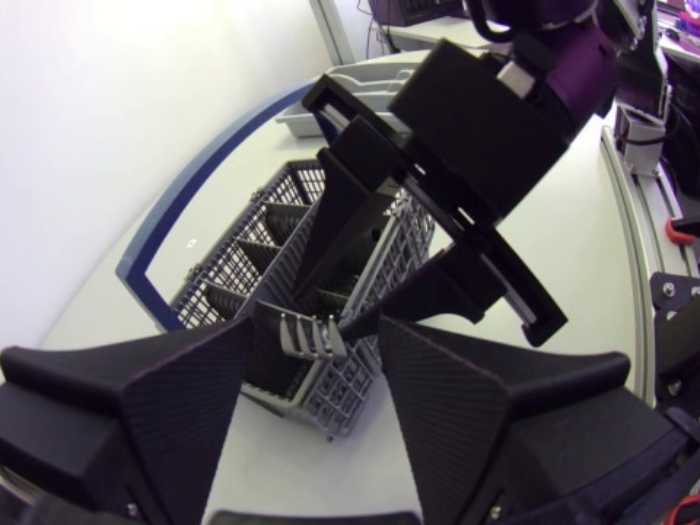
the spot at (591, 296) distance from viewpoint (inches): 10.4
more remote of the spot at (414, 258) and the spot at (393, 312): spot at (414, 258)
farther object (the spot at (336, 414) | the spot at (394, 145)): spot at (336, 414)
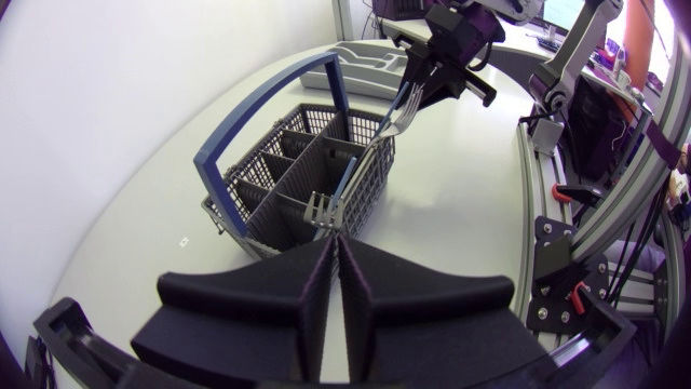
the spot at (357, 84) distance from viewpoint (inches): 22.3
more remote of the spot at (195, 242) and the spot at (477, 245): spot at (195, 242)
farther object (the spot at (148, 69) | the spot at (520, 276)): spot at (148, 69)
